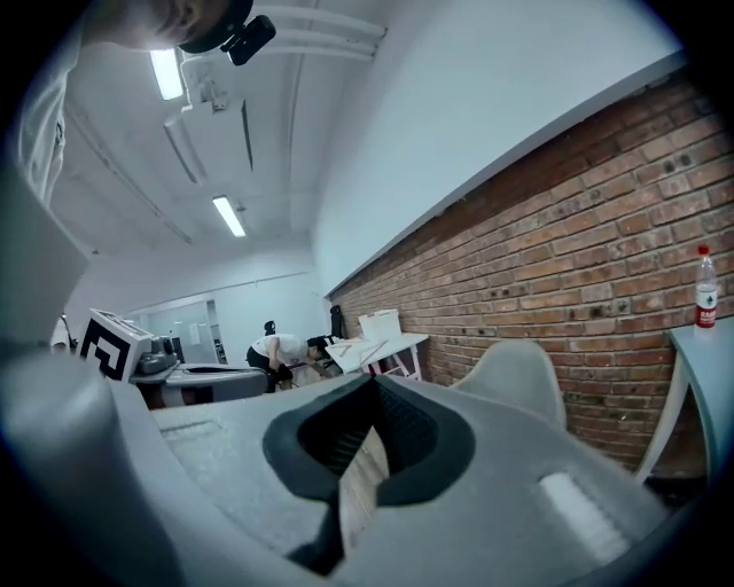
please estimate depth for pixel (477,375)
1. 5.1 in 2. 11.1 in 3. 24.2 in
3.
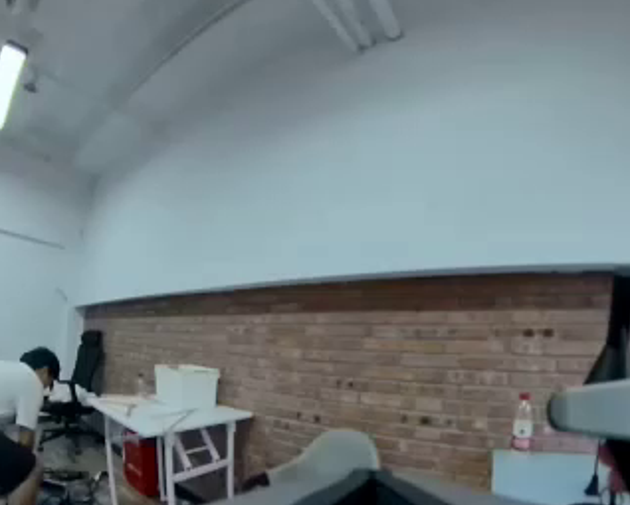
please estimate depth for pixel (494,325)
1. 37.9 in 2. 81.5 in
1.
